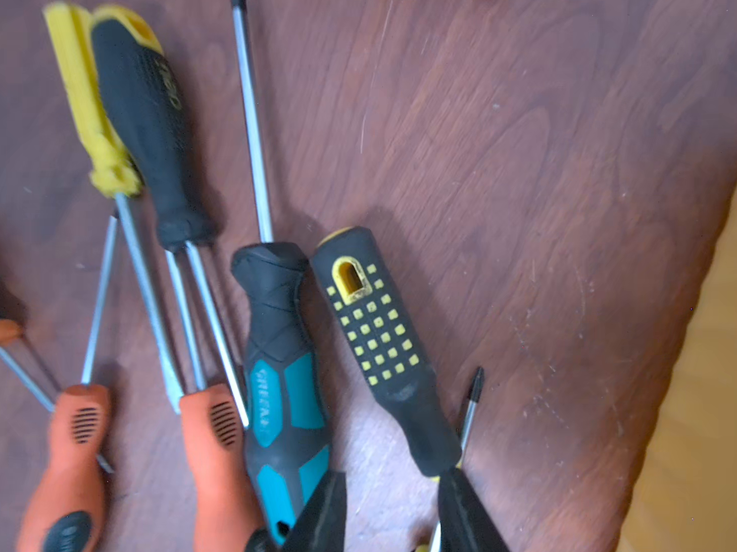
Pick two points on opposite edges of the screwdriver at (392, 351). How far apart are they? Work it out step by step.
Real span ≈ 2.2 cm
Edges: (360, 366), (419, 339)
Apparent span = √((419 - 360)² + (366 - 339)²) = 65 px
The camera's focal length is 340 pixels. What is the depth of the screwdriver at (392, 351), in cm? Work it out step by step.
Depth = focal length · real span / apparent span = 340 · 2.2 / 65 = 11.5 cm
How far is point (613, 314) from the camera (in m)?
0.136
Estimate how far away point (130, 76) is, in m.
0.125
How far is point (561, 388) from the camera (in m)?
0.139
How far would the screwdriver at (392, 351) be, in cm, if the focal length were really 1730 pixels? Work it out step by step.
Depth = focal length · real span / apparent span = 1730 · 2.2 / 65 = 58.6 cm
